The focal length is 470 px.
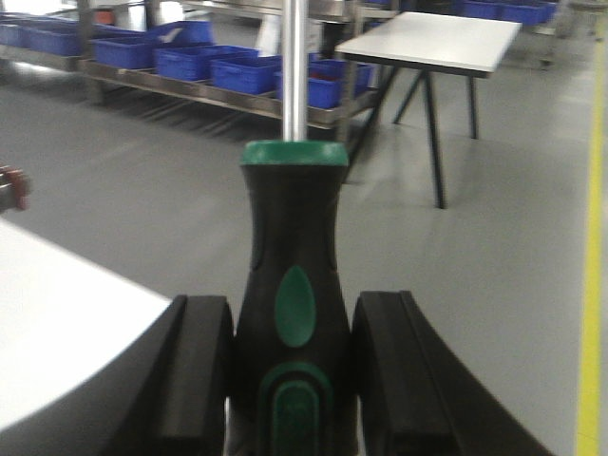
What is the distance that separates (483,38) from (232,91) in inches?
54.37

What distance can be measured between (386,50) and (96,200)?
62.18 inches

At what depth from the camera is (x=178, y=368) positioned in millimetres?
83

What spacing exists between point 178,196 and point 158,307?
70.21 inches

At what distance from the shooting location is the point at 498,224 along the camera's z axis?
2.243 m

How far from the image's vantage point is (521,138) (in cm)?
316.5

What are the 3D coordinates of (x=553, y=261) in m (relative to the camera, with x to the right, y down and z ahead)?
(1.104, 0.229, 2.008)

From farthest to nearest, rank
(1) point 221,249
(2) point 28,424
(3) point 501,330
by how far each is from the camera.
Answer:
1. (1) point 221,249
2. (3) point 501,330
3. (2) point 28,424

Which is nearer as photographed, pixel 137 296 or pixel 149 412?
pixel 149 412

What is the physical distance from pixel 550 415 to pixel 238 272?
1156 mm

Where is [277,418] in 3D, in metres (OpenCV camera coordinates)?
(-0.003, 0.043, 0.096)

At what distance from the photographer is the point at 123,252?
6.574 ft

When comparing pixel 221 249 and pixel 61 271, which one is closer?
pixel 61 271

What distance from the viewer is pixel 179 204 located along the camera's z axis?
234.1cm

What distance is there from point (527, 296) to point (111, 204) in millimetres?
1902

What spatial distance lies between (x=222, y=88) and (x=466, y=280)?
174.4 centimetres

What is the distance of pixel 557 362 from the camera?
155.1 centimetres

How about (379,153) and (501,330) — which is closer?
(501,330)

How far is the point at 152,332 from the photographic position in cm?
9.0

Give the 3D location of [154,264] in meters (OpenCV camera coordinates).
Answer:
(-0.571, 0.234, 1.937)

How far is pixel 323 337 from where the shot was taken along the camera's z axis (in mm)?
100

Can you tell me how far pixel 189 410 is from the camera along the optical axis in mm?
74

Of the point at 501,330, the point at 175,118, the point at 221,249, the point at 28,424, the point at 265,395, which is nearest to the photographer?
the point at 28,424
